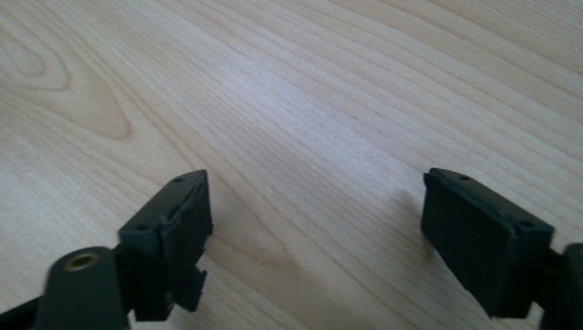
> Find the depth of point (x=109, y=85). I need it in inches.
It's 4.8 inches away.
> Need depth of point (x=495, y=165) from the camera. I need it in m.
It's 0.112 meters away.
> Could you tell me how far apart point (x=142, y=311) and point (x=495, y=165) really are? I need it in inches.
Close to 4.9 inches.
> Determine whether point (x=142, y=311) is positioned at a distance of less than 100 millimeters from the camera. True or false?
True.
